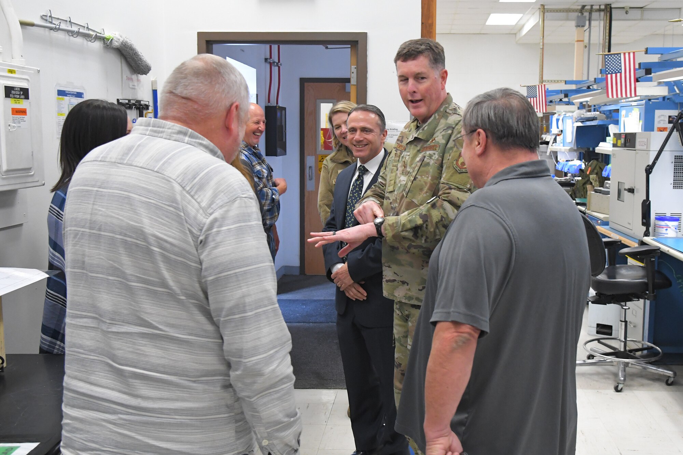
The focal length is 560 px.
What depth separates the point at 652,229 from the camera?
3727 mm

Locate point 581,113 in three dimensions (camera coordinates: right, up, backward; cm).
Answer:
(276, 132, -642)

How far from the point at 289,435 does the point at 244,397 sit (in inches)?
5.2

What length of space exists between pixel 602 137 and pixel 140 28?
503 centimetres

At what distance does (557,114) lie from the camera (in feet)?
24.0

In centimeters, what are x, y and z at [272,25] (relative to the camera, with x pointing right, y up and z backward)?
(-46, 135, -372)

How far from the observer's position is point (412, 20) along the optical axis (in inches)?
144

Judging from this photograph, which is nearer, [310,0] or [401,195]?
[401,195]

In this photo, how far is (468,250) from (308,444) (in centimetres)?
186

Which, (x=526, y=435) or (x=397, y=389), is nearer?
(x=526, y=435)

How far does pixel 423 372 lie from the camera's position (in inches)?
54.8

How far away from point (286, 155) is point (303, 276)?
4.41 ft

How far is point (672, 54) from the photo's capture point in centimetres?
388

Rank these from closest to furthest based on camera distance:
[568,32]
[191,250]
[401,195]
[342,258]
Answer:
[191,250] → [401,195] → [342,258] → [568,32]

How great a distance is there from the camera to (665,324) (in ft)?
12.5

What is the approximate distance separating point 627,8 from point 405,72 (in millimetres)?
9224

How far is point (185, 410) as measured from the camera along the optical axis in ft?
3.54

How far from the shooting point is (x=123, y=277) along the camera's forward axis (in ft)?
3.49

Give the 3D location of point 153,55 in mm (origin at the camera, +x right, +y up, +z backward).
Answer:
(-1247, 1140, -3688)

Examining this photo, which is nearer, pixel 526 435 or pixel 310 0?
pixel 526 435

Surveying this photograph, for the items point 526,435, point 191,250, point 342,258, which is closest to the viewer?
point 191,250

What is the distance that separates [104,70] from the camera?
3.11 metres

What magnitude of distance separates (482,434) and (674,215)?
3.12 metres
